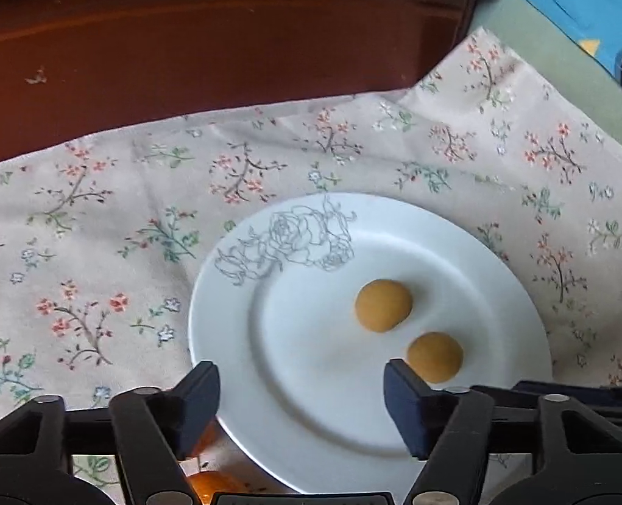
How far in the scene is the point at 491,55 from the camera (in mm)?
348

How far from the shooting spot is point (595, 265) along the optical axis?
1.051 feet

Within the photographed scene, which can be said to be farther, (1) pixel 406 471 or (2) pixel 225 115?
(2) pixel 225 115

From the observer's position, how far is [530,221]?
1.129ft

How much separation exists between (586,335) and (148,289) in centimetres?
28.0

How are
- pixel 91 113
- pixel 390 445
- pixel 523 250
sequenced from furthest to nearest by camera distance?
pixel 523 250 > pixel 91 113 > pixel 390 445

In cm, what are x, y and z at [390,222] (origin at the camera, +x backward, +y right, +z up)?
(-29.7, 5.2, 2.0)

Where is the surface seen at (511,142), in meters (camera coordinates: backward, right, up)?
(-0.377, 0.182, 0.100)

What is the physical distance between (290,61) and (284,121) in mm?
52

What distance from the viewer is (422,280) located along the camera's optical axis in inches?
10.86

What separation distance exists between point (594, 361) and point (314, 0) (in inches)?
12.89

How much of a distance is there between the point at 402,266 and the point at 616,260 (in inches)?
7.62

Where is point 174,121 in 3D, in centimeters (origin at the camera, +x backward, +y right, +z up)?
(-33.0, -10.5, 10.2)

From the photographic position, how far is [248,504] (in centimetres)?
6.0

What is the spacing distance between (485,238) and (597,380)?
0.134m

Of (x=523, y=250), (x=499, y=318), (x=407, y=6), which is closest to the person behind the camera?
(x=499, y=318)

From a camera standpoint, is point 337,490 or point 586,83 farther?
point 586,83

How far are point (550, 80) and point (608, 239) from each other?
14.6cm

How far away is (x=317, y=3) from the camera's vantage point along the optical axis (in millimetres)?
310

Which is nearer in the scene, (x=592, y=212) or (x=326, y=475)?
(x=326, y=475)

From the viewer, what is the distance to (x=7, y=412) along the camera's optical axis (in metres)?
0.178

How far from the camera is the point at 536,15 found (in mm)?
331

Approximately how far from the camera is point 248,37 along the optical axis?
0.310 meters
